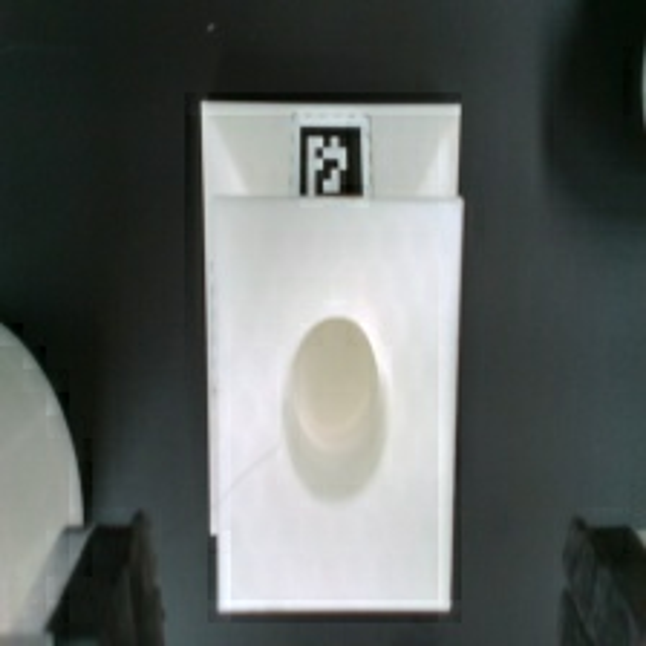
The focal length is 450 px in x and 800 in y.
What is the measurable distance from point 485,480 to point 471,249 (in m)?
0.051

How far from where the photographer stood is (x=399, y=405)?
10.5cm

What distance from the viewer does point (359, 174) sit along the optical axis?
6.17 inches

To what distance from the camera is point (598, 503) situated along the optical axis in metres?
0.177

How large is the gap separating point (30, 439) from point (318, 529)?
10.8cm

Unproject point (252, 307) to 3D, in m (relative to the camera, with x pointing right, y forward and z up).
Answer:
(-0.017, 0.102, 0.001)

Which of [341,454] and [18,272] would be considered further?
[18,272]

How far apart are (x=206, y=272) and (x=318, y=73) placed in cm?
5.7

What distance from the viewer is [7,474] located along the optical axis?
143 mm

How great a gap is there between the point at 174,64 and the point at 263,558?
0.103 m

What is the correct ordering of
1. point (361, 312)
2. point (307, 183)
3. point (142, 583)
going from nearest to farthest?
1. point (142, 583)
2. point (361, 312)
3. point (307, 183)

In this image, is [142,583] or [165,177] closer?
[142,583]

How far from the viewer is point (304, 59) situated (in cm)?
15.8

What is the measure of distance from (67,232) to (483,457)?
159 mm

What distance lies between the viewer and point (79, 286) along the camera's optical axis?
16.5 centimetres

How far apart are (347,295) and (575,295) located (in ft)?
0.359

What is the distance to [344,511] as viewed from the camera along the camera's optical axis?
107 millimetres

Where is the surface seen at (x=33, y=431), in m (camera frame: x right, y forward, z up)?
(-0.100, 0.155, -0.022)

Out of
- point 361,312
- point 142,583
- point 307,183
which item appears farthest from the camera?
point 307,183

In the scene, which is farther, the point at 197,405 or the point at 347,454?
the point at 197,405

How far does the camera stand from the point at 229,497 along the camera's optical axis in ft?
0.346

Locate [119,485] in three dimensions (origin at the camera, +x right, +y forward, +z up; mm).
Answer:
(-78, 172, -36)

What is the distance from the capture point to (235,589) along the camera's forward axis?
0.107 metres
